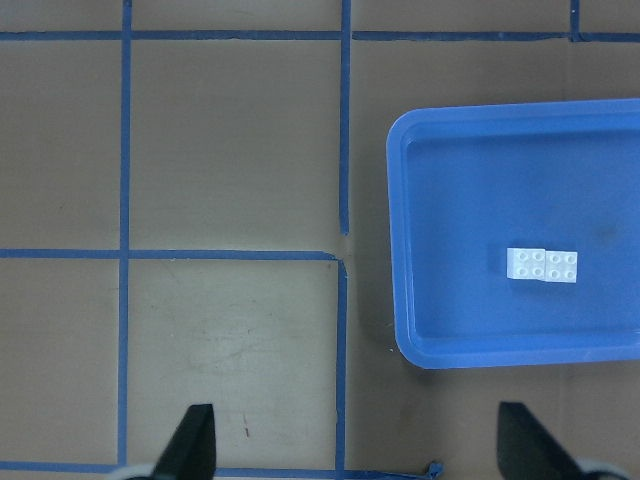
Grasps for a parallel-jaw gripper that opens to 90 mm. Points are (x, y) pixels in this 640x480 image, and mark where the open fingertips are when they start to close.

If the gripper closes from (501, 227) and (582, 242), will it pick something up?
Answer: No

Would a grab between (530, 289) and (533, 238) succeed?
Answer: Yes

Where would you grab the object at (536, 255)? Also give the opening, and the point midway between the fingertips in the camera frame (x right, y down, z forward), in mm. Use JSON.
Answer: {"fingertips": [[535, 289], [539, 239]], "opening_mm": 54, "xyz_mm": [230, 24, 497]}

